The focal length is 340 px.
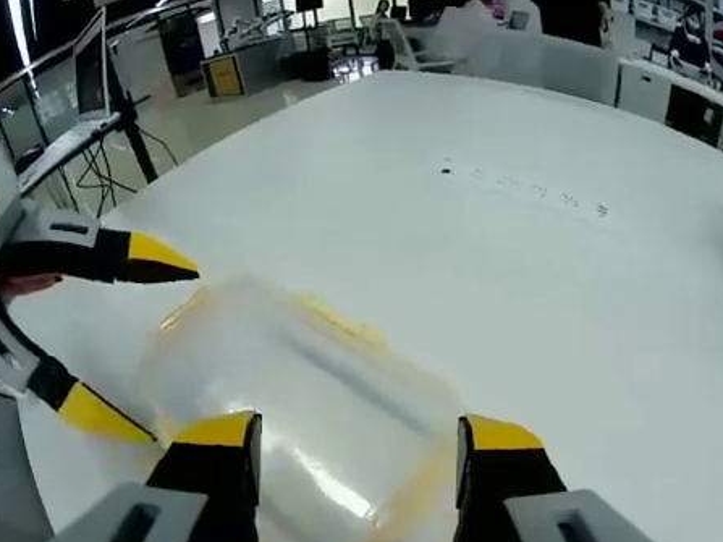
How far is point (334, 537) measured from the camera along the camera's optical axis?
0.491 feet

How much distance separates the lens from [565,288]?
10.20 inches

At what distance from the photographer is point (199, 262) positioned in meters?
0.344

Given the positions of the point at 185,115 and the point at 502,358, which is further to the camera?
the point at 185,115

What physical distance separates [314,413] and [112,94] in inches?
30.63

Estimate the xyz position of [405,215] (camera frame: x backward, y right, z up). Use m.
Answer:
(-0.360, 0.047, 0.059)

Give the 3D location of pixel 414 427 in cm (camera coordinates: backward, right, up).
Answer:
(-19.8, 3.4, -10.0)

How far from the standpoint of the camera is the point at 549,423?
0.596 feet

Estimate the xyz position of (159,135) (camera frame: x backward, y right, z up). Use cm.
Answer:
(-326.5, -239.9, 158.2)

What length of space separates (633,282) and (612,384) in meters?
0.122

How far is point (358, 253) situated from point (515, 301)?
0.152 meters

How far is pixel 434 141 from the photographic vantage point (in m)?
0.501

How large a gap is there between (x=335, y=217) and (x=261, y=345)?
174mm

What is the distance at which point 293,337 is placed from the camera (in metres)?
0.261

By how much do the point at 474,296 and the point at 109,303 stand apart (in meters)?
0.386

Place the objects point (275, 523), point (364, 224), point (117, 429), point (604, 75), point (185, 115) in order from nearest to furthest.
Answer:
point (117, 429)
point (275, 523)
point (364, 224)
point (604, 75)
point (185, 115)

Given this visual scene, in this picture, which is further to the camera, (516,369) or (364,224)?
(364,224)

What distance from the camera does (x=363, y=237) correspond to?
1.122ft

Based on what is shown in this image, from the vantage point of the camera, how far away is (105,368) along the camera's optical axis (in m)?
0.247

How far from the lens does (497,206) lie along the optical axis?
1.170 feet

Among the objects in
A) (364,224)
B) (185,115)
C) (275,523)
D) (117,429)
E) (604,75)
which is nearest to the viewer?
(117,429)

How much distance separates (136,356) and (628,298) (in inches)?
17.76

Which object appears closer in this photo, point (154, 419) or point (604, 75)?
point (154, 419)
